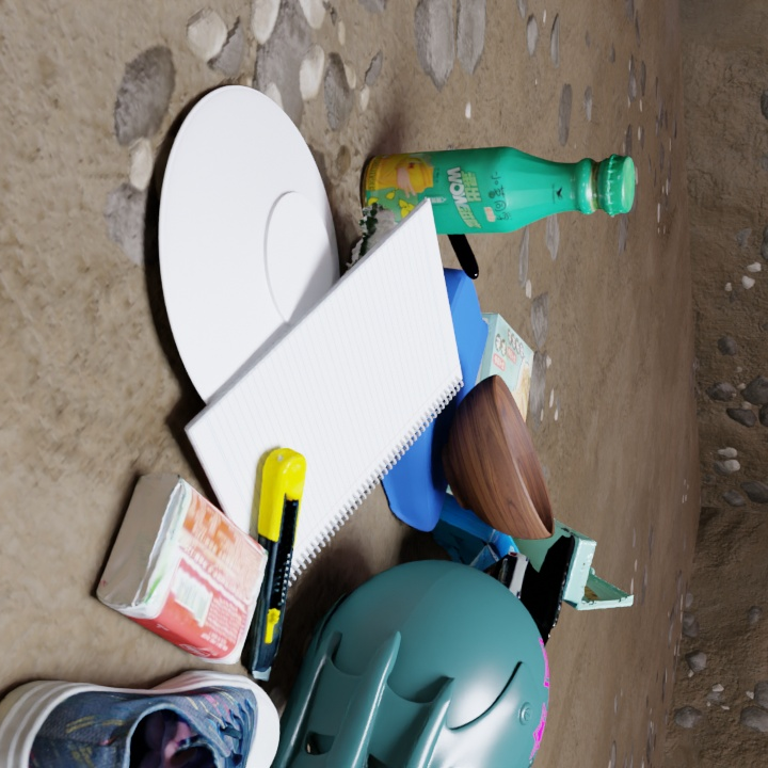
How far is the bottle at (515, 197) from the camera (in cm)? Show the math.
Edges: (361, 195), (636, 185)
Actual span across the line of sight ~ 21.9 cm
Span in the image = sqrt((636 - 361)**2 + (195 - 185)**2) = 275 px
Focal length ~ 980 px
Distance = focal length * actual span / span in the image = 980 * 21.9 / 275 = 78.0 cm
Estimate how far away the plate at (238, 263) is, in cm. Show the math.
Edges: (214, 88), (266, 348)
Actual span across the line of sight ~ 17.2 cm
Span in the image = sqrt((266 - 214)**2 + (348 - 88)**2) = 265 px
Distance = focal length * actual span / span in the image = 980 * 17.2 / 265 = 63.6 cm
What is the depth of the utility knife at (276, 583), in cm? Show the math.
Edges: (286, 448), (254, 678)
Actual span across the line of sight ~ 15.3 cm
Span in the image = sqrt((286 - 254)**2 + (678 - 448)**2) = 232 px
Distance = focal length * actual span / span in the image = 980 * 15.3 / 232 = 64.6 cm
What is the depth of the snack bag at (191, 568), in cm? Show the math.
Edges: (213, 504), (161, 638)
Actual span across the line of sight ~ 8.3 cm
Span in the image = sqrt((213 - 161)**2 + (638 - 504)**2) = 144 px
Distance = focal length * actual span / span in the image = 980 * 8.3 / 144 = 56.5 cm
